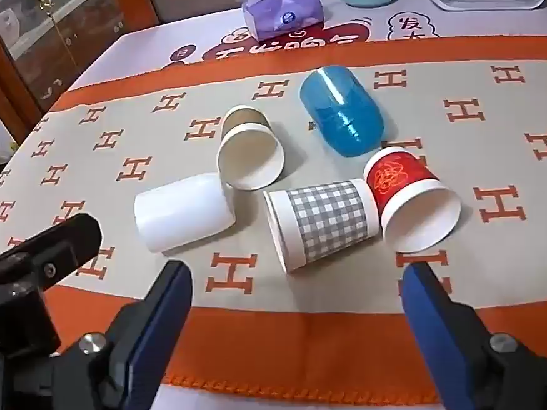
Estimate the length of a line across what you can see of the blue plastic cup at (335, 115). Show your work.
Real span: about 7.1 cm
Opposite edges: (316, 127), (369, 95)
Span in the image = sqrt((369 - 316)^2 + (127 - 95)^2) = 62 px
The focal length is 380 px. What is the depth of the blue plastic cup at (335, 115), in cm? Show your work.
Depth = focal length * real span / span in the image = 380 * 7.1 / 62 = 43.5 cm
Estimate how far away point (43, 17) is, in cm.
100.5
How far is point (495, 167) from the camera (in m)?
0.367
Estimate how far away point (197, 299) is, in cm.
32.9
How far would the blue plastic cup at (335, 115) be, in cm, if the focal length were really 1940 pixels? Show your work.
Depth = focal length * real span / span in the image = 1940 * 7.1 / 62 = 222.2 cm
